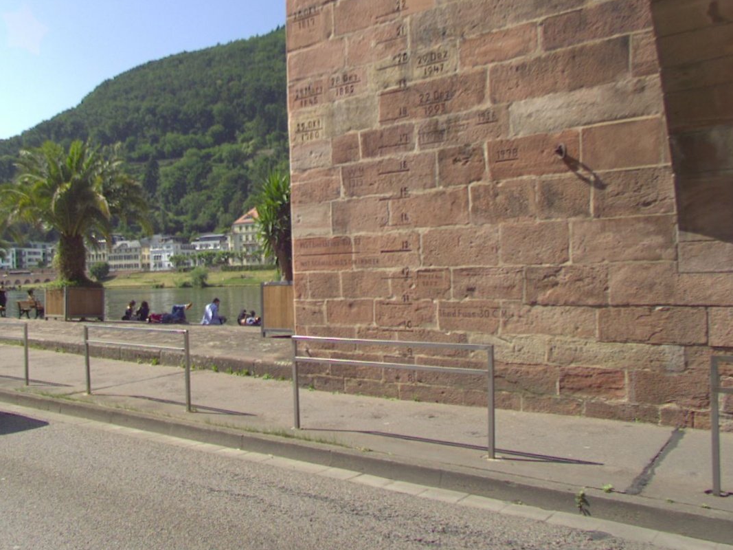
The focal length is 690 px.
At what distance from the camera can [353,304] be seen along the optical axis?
8455mm

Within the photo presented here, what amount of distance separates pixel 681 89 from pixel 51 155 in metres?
16.9

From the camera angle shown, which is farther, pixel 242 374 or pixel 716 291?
pixel 242 374

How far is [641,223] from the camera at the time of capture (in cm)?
685

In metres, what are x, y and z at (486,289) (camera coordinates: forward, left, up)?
(7.60, -1.22, -0.15)

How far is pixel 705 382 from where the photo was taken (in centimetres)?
665

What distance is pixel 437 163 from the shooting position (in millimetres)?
7866

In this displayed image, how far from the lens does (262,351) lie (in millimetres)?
11184

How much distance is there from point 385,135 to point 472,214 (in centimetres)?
142

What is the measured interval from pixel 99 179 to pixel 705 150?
1718cm

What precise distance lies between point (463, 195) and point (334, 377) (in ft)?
8.70

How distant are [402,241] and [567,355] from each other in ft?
6.93

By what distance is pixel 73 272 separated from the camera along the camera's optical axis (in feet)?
62.6

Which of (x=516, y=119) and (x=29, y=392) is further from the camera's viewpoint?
(x=29, y=392)

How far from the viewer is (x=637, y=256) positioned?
6911 millimetres

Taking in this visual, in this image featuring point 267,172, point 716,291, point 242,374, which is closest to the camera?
point 716,291

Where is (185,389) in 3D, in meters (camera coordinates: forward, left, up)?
(9.17, 2.48, -1.53)

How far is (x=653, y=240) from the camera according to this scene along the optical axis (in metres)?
6.81

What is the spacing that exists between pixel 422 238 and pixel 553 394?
2096 millimetres

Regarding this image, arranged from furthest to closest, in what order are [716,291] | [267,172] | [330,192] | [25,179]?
[25,179] > [267,172] > [330,192] > [716,291]

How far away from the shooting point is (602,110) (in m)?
7.05

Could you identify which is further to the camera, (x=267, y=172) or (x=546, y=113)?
(x=267, y=172)

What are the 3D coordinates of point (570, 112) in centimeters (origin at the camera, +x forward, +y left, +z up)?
(718, -194, 154)
